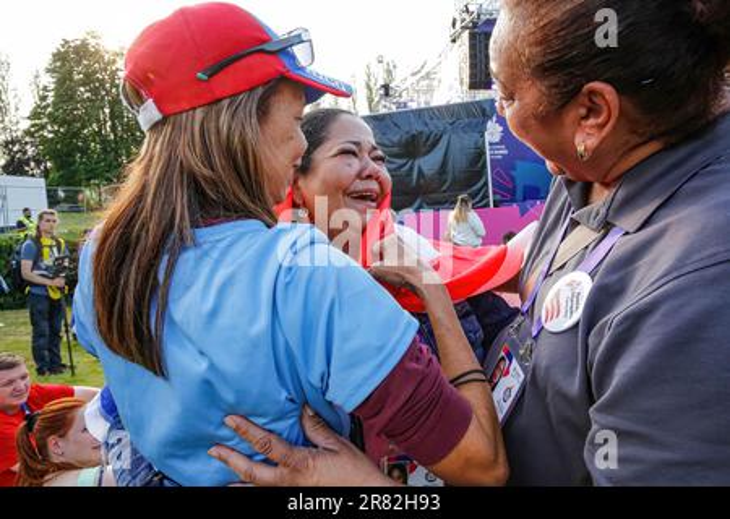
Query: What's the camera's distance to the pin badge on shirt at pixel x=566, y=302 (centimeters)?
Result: 87.0
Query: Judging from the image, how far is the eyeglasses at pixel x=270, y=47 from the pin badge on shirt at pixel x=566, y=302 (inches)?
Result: 17.4
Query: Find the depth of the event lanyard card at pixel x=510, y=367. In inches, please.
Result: 38.4
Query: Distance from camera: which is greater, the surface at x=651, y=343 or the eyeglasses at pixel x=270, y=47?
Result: eyeglasses at pixel x=270, y=47
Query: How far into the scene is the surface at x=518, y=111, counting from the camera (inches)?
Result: 35.1
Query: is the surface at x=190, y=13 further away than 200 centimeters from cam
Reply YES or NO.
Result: NO
